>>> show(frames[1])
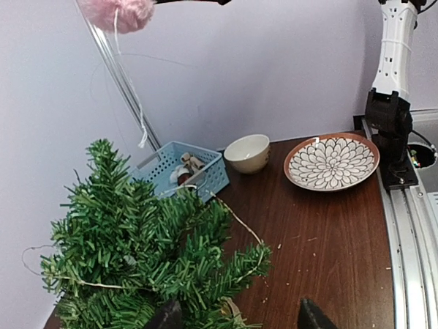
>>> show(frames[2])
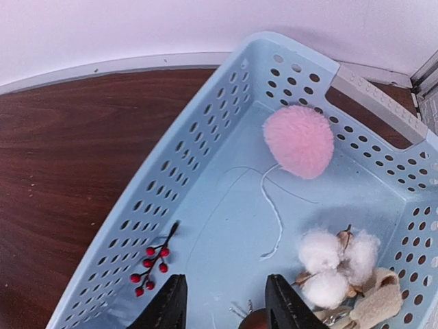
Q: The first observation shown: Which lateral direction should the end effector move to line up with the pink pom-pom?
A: Left
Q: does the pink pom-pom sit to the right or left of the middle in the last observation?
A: Right
